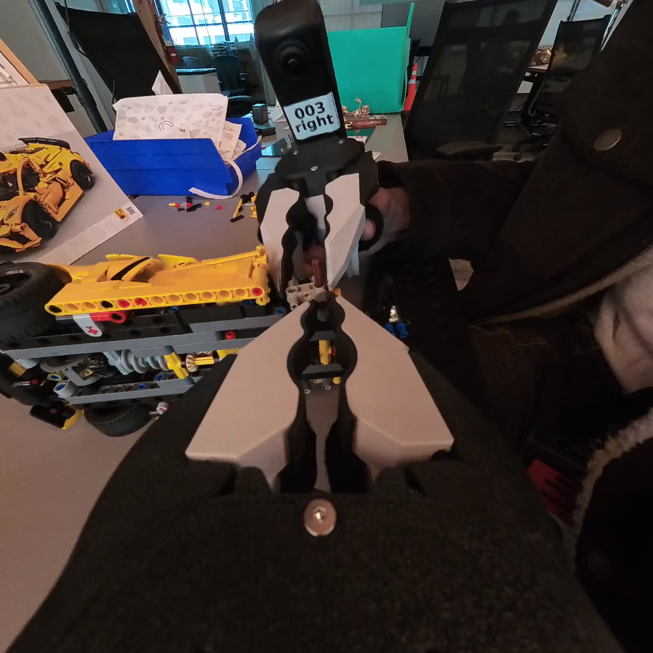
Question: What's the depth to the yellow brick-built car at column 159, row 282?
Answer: Close to 14.5 centimetres.

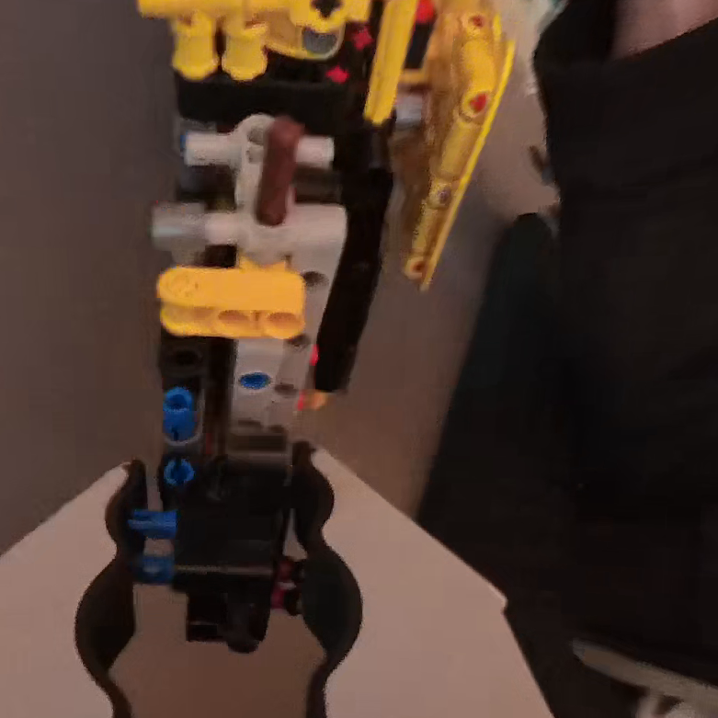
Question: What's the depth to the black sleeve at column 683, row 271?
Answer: Close to 37.1 centimetres.

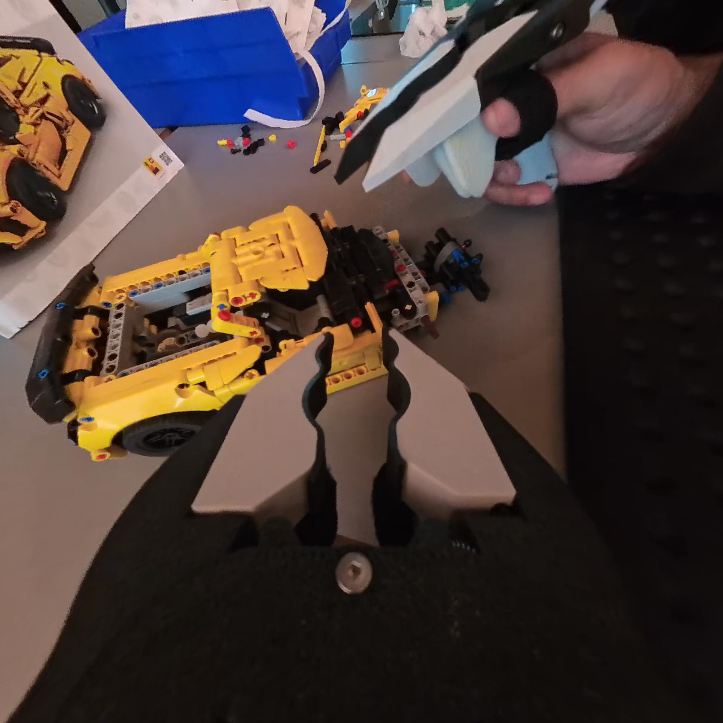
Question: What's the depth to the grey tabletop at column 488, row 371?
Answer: Close to 18.6 centimetres.

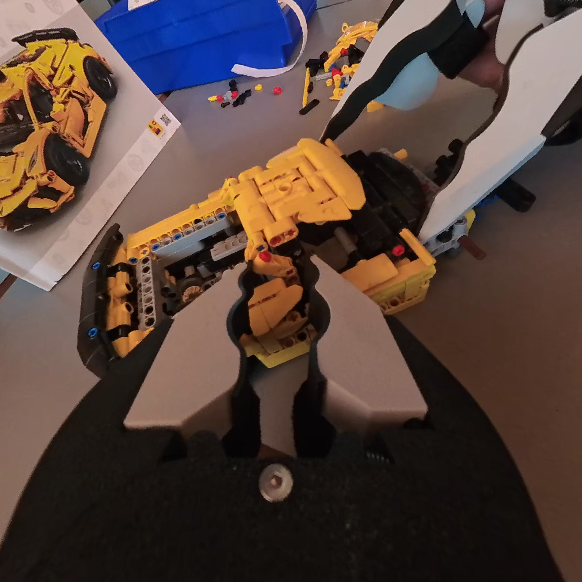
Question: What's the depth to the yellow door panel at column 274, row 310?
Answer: Close to 13.4 centimetres.

